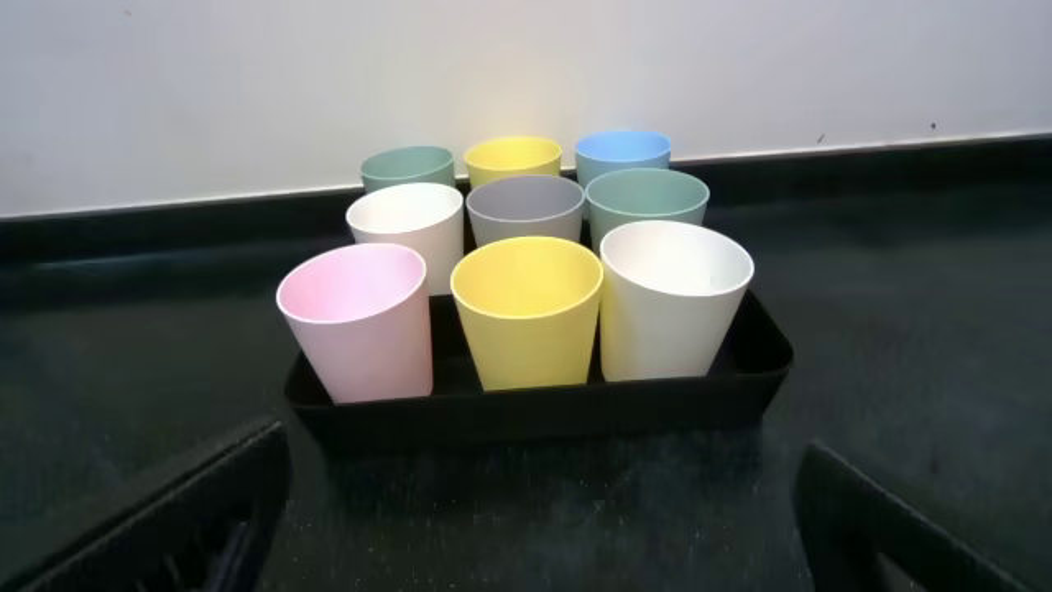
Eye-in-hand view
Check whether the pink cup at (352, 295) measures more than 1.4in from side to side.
Yes.
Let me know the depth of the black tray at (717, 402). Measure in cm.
26.4cm.
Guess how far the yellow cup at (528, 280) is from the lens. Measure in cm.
28.6cm.
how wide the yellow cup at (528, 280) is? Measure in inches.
2.4in.
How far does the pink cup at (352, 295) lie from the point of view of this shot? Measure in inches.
11.1in.
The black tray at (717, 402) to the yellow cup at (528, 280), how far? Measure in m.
0.114m.
